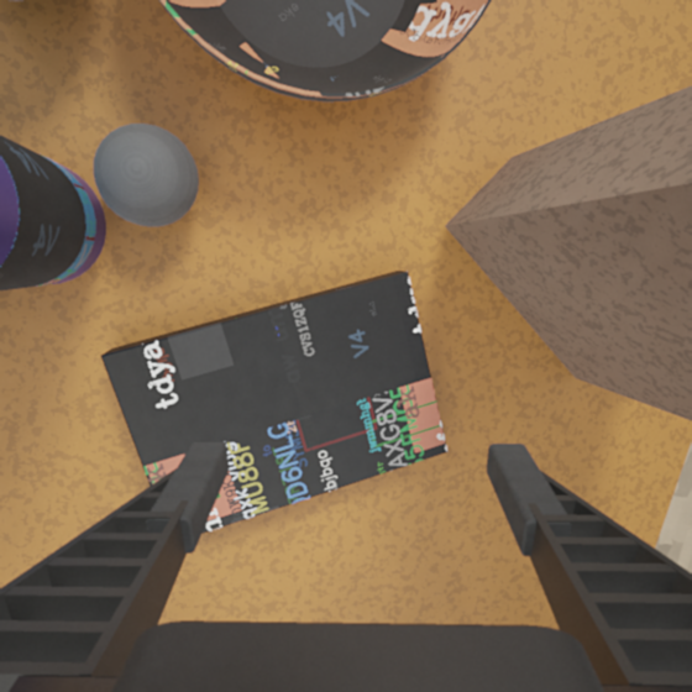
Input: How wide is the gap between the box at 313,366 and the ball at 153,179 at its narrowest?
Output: 1.8 inches
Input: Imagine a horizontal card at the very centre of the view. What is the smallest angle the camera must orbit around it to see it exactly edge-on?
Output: 75 deg
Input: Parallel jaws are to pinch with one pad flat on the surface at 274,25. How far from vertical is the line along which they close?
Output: 0 deg
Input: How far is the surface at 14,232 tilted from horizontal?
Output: 89 deg
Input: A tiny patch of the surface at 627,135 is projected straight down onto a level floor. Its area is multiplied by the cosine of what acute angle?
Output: 90 deg
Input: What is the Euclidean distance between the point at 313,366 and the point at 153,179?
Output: 4.0 inches
